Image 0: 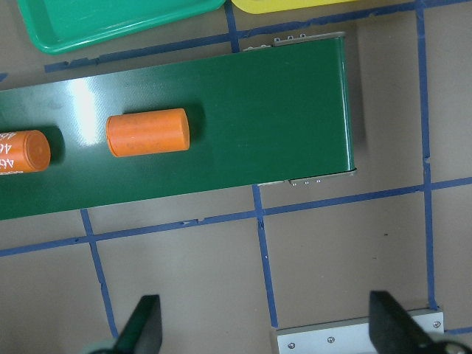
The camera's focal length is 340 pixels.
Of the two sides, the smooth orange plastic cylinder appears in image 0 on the left.
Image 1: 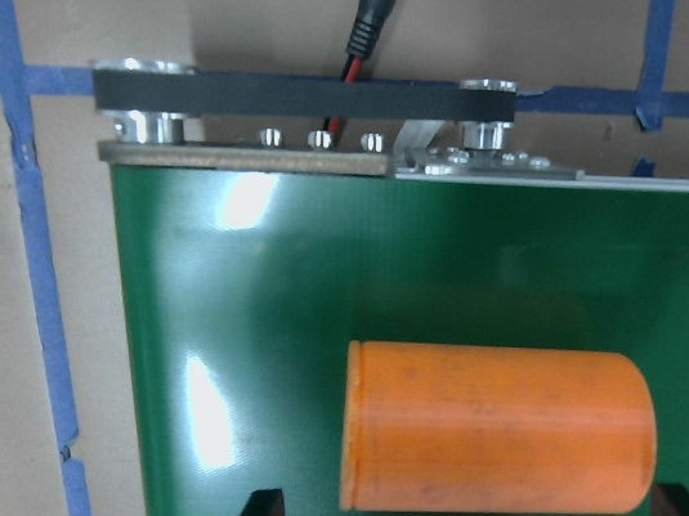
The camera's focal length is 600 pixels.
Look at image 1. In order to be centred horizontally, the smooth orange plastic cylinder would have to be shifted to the left.
